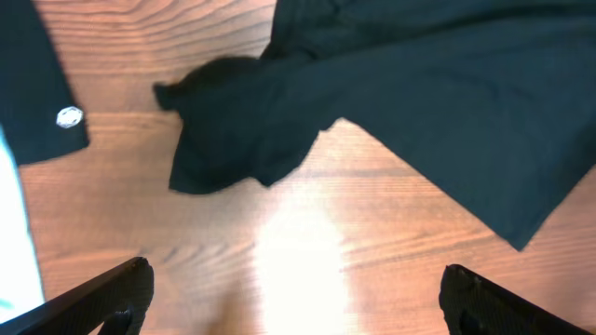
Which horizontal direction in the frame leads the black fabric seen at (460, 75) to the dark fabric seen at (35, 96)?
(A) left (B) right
(A) left
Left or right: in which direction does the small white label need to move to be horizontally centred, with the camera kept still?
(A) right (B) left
(A) right
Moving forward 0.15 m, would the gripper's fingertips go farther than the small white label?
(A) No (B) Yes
(A) No
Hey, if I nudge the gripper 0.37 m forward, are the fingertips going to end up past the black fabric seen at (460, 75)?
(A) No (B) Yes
(B) Yes
